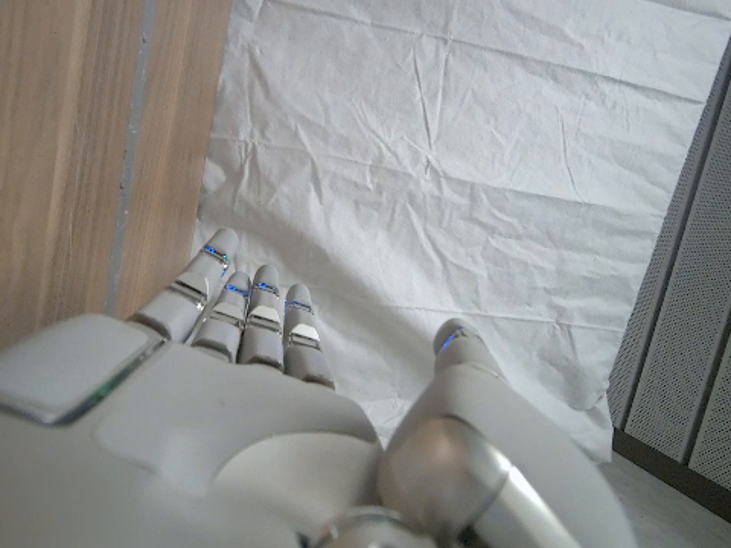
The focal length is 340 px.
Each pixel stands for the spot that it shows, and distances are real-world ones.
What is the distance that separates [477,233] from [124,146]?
0.531m

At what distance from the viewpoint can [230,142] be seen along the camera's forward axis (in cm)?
48.9

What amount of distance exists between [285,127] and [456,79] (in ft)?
0.936

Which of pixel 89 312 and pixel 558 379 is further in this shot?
pixel 558 379

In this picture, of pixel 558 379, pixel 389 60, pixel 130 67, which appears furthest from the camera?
pixel 558 379

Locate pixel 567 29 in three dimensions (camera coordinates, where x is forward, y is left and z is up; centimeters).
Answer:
(61.2, -32.0, 36.6)

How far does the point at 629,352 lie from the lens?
1.453 m

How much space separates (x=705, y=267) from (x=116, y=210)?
5.514 feet

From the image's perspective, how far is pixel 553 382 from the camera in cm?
71.3

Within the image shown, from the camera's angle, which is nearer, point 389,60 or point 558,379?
point 389,60

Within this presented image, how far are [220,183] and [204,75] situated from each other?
135mm

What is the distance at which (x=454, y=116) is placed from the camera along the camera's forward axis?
0.580 m

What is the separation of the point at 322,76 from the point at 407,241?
0.274 m

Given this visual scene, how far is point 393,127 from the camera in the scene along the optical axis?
55.2 cm

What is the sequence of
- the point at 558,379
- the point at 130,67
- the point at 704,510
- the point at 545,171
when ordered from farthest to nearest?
1. the point at 704,510
2. the point at 558,379
3. the point at 545,171
4. the point at 130,67

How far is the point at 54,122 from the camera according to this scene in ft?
0.532

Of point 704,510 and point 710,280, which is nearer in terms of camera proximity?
point 704,510

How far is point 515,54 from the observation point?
1.955 ft

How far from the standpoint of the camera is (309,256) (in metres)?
0.528

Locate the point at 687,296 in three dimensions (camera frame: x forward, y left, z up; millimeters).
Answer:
(1325, -1080, -73)

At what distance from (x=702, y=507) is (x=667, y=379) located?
353mm

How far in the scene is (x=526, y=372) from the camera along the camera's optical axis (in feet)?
2.277

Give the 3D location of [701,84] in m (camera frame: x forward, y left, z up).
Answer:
(0.685, -0.572, 0.303)
